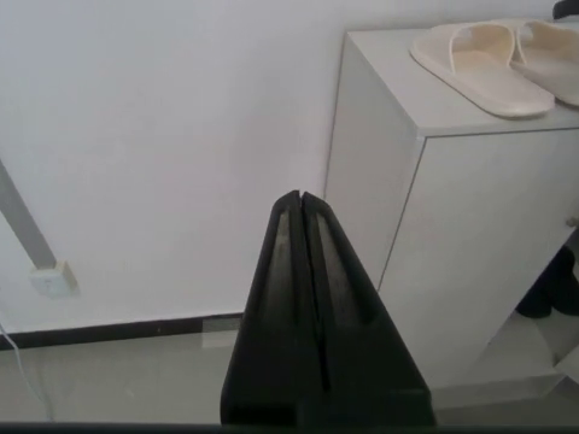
The distance from the camera to the spot at column 578, row 182 is 16.7 in.
The distance from the camera to the spot at column 567, row 227 is 18.9 in.
The distance from the camera to the spot at column 531, row 163 is 15.3 in.
The distance from the camera to the spot at column 141, row 129 is 23.5 in.
The distance from the camera to the spot at column 179, row 110 is 23.2 in.
The distance from the camera to the spot at column 130, row 275 is 32.1 in.
